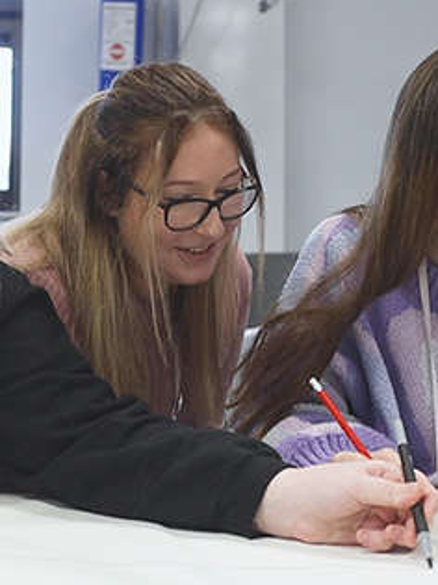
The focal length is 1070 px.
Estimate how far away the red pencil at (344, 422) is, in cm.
106.0
